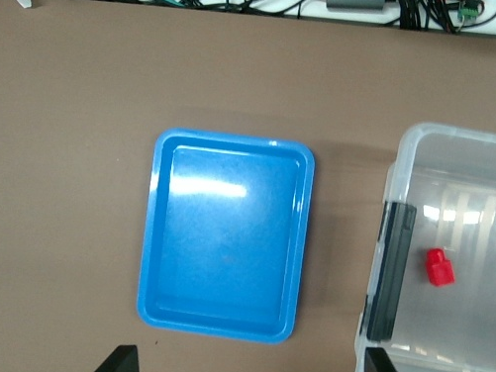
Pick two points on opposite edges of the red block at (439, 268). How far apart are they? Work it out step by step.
Actual span ≈ 6.1 cm
Edges: (434, 248), (443, 285)
Span in pixels = √((443 − 434)² + (285 − 248)²) = 38 px
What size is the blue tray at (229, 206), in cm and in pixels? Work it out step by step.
Actual span ≈ 33.0 cm
Edges: (212, 333), (237, 136)
Span in pixels = √((237 − 212)² + (333 − 136)²) = 199 px
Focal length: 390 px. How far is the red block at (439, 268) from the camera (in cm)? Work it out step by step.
Depth = focal length × actual span / span in pixels = 390 × 6.1 / 38 = 62.6 cm
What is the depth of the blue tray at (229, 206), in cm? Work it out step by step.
Depth = focal length × actual span / span in pixels = 390 × 33.0 / 199 = 64.7 cm
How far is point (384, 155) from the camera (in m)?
0.643
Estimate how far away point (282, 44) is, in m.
0.644
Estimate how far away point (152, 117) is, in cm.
65.6
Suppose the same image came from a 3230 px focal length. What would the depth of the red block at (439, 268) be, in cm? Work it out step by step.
Depth = focal length × actual span / span in pixels = 3230 × 6.1 / 38 = 518.5 cm
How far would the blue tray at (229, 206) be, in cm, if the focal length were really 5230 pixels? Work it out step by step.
Depth = focal length × actual span / span in pixels = 5230 × 33.0 / 199 = 867.3 cm
